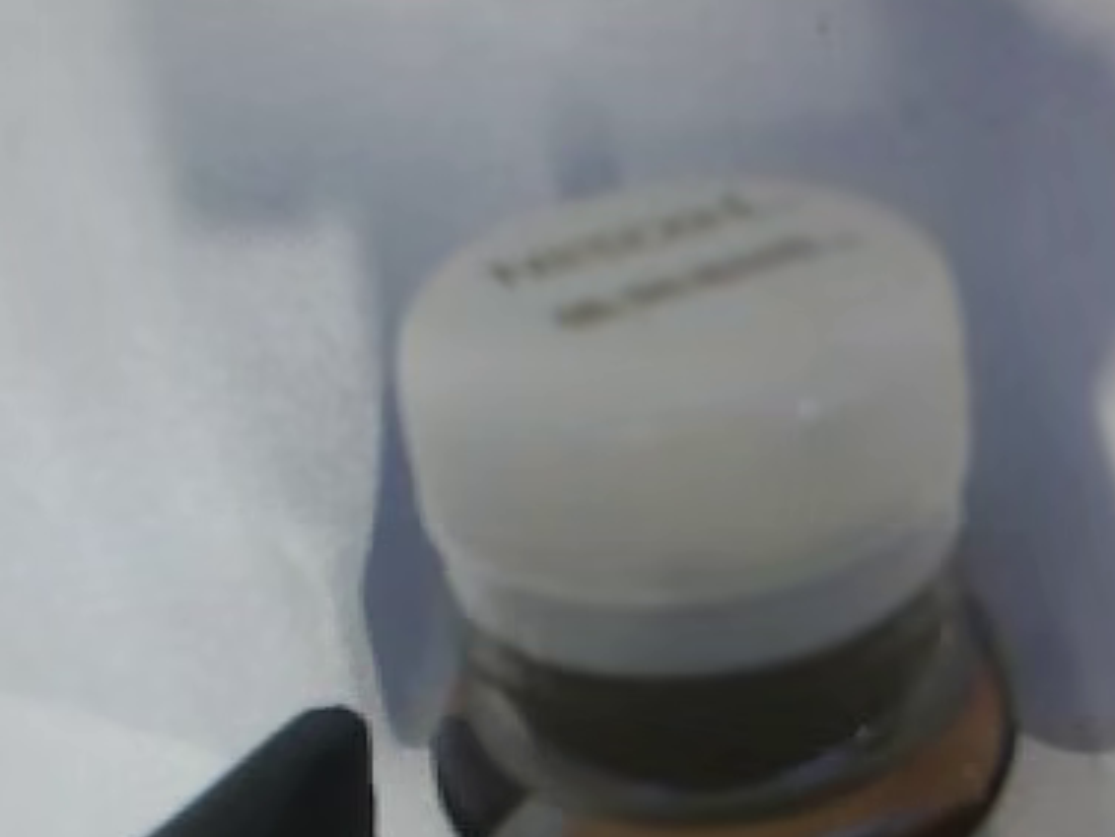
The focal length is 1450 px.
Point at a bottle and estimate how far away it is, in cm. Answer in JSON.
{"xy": [729, 729], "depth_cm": 7.9}
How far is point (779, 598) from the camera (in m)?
0.075
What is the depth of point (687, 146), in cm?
10.3
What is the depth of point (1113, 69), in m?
0.101
